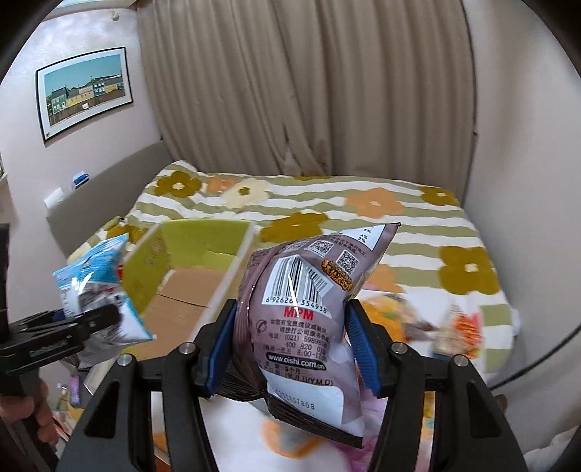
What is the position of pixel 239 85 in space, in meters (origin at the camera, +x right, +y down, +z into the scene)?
(-0.313, -0.983, 1.067)

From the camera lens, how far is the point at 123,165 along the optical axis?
3.519 feet

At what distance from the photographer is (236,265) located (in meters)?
0.33

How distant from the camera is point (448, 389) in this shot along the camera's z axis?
5.1 centimetres

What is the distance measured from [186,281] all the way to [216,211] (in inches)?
27.53

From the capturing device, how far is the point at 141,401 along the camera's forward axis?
50 millimetres

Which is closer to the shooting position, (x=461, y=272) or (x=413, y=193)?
(x=461, y=272)

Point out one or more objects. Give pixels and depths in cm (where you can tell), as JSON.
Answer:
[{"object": "flowered striped cover", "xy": [362, 207], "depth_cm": 96.9}, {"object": "open box", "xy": [189, 287], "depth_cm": 44.6}, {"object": "blue bag", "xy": [98, 287]}, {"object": "mauve snack bag", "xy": [304, 305], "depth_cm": 9.0}]

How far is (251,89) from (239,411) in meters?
1.40

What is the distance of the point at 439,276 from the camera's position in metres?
0.60

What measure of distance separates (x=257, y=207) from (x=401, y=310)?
0.92 meters

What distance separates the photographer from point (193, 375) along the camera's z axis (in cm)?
6.3

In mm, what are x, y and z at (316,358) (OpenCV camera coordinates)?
(10, 44, 80)

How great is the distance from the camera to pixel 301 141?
1.22m

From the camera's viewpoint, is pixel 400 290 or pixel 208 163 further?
pixel 208 163

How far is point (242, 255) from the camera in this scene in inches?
13.54

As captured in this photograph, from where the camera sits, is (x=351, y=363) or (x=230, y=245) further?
(x=230, y=245)

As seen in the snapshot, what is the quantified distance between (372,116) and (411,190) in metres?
0.47
